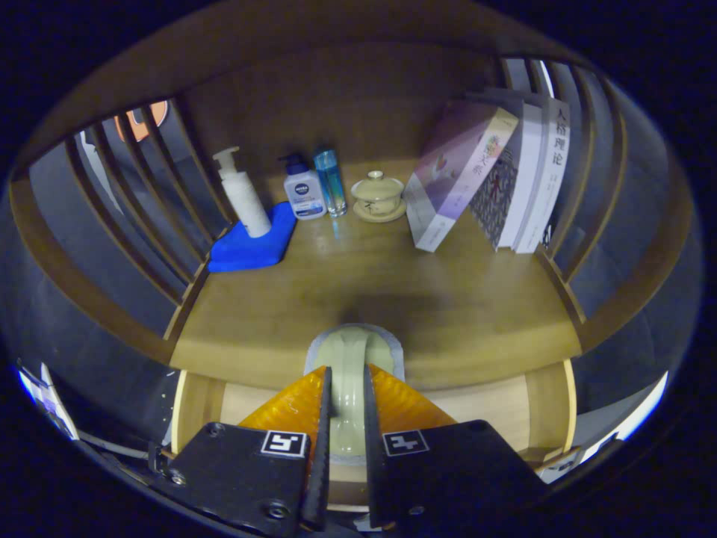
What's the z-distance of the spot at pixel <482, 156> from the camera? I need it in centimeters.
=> About 20.0 cm.
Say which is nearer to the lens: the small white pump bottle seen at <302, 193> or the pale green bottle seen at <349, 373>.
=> The pale green bottle.
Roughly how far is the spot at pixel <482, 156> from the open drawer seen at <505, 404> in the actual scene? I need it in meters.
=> About 0.367 m.
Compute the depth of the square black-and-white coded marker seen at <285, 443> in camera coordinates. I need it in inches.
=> About 2.1 in.
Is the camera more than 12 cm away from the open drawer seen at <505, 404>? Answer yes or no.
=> Yes.
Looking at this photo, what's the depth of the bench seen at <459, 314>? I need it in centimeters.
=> About 24.6 cm.
